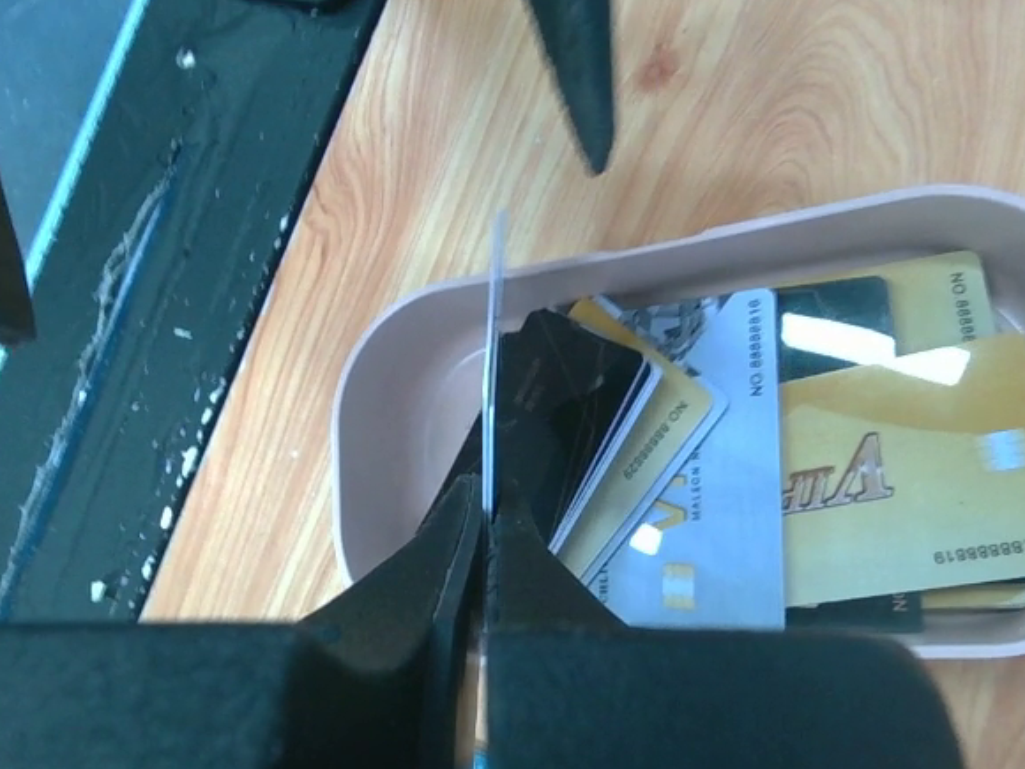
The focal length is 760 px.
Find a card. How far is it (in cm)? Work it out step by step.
Pixel: (928, 499)
Endpoints: (909, 355), (942, 586)
Size in the image = √((942 - 909)² + (586 - 355)²) = 233 px
True size ≈ 5.4 cm
Depth = focal length × true size / size in the image = 760 × 5.4 / 233 = 17.6 cm
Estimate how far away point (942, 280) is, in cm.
18.9
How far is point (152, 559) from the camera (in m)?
0.29
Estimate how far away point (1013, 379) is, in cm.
17.1
